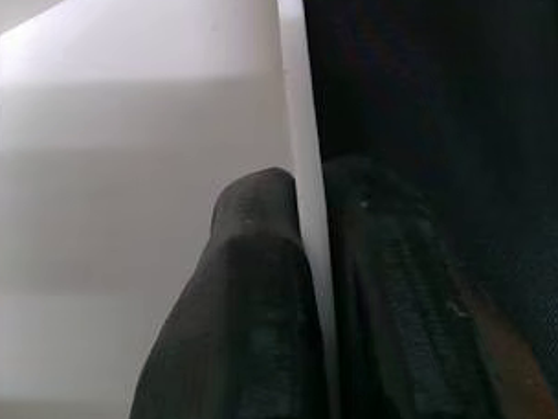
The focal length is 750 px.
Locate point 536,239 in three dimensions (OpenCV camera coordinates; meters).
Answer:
(0.040, 0.004, 0.118)

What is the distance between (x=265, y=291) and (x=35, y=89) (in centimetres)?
9.6

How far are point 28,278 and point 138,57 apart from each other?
0.05 m

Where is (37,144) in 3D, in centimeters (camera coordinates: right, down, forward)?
(-4.6, -1.3, 14.0)

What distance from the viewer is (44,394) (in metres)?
0.13

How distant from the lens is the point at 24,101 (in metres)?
0.14

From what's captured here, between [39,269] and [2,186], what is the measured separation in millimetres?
19

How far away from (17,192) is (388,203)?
0.09 meters

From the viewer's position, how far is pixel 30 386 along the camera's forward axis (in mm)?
131

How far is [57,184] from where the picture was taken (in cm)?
13.7

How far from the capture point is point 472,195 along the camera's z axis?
0.396 ft

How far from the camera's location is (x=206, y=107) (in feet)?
0.45

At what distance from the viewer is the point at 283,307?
0.07 metres

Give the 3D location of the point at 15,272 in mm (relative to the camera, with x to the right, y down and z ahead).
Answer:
(-48, 11, 134)

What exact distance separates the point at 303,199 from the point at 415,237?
1.3cm

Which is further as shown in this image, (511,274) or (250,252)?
(511,274)

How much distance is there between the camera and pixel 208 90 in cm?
13.7

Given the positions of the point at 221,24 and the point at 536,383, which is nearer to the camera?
the point at 536,383

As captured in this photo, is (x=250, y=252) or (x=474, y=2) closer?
(x=250, y=252)

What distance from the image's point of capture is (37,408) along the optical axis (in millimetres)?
131
